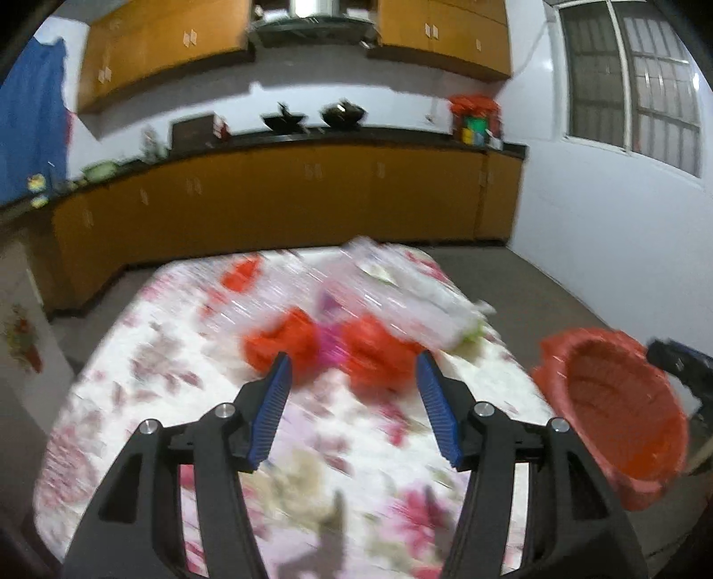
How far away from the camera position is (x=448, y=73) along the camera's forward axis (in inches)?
66.54

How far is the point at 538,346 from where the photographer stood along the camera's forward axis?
99.8cm

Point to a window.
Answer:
[632,88]

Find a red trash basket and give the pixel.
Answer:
(623, 409)

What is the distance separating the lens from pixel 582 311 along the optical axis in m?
1.206

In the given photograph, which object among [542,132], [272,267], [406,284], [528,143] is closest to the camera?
[406,284]

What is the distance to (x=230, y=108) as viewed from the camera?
1614 millimetres

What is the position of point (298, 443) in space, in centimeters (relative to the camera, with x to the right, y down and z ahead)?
(-4.6, 12.4, 19.5)

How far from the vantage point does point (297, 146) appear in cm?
141.4

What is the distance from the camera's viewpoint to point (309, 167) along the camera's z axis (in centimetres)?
148.7

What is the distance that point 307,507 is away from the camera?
0.146 meters

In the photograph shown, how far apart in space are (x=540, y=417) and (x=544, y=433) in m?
0.198

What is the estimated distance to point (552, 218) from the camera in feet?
4.823

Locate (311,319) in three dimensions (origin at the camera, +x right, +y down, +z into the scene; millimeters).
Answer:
(-41, 28, 259)

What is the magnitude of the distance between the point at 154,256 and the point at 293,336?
6.290 ft

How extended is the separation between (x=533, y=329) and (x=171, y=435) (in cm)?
139.6

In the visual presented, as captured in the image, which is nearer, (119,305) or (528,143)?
(119,305)

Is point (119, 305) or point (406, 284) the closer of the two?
point (406, 284)

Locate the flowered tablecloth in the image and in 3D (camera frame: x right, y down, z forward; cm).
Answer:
(134, 401), at (-23.4, 11.7, 20.2)

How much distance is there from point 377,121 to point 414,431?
221.9 cm
